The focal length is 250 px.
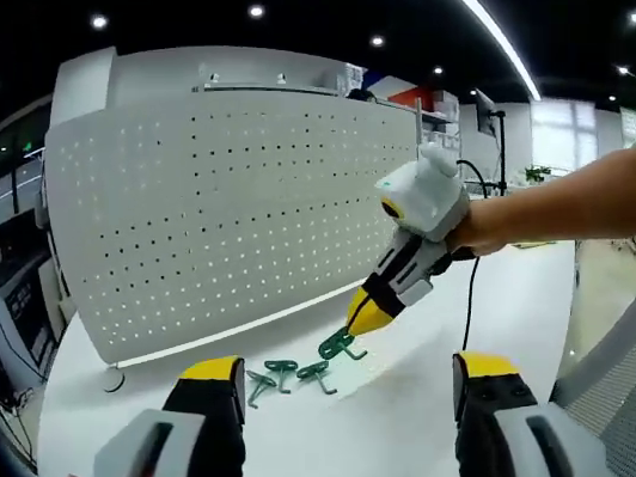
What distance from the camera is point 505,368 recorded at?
0.238 feet

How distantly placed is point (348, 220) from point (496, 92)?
5.908m

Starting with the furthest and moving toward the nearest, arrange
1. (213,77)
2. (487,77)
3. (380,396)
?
(487,77)
(213,77)
(380,396)

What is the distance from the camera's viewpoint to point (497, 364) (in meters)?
0.077

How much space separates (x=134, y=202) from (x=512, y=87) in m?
6.142

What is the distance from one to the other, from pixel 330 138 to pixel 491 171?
209.07 inches

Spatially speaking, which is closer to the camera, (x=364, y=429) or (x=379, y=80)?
(x=364, y=429)

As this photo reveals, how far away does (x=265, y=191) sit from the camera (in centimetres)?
37.2

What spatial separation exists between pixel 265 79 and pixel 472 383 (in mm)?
3262

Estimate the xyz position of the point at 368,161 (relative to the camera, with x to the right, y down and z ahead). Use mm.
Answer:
(96, -149, 467)

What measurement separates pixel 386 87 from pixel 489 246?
433.8 cm

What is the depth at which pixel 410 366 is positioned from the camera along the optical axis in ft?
0.930

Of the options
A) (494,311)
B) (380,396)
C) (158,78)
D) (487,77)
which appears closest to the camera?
(380,396)

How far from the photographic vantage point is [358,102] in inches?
16.67

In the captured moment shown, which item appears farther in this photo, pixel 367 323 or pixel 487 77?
pixel 487 77

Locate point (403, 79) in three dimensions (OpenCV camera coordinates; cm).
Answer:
(148.9, -294.0, 378.5)

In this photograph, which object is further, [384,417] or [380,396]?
[380,396]

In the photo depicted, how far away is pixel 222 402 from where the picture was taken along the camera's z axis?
0.071 metres

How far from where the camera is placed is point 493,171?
4174 millimetres

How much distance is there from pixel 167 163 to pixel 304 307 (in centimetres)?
33.3

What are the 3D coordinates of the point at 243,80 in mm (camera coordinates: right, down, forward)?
(-915, -1814, 2434)

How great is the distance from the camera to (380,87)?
354.7cm

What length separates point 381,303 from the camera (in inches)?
9.06
